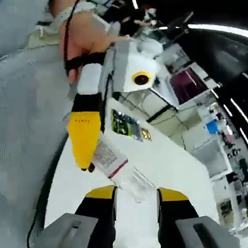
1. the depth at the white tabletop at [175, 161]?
Approximately 60.5 cm
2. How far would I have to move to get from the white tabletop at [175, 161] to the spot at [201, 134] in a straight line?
Approximately 245.5 cm
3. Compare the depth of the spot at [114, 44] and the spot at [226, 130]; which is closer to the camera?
The spot at [114, 44]
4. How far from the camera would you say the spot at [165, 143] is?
Approximately 63.9 cm
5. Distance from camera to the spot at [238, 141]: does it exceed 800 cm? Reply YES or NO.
NO
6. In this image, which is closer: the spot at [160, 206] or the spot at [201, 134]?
The spot at [160, 206]
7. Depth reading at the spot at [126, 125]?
Approximately 49.9 cm
